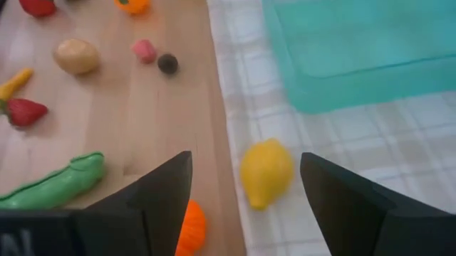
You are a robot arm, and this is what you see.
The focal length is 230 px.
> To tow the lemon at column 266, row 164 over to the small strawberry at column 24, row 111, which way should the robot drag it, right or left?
Left
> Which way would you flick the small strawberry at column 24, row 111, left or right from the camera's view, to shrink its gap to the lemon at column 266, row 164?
Right
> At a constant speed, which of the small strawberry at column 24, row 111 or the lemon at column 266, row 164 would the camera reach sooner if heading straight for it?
The lemon
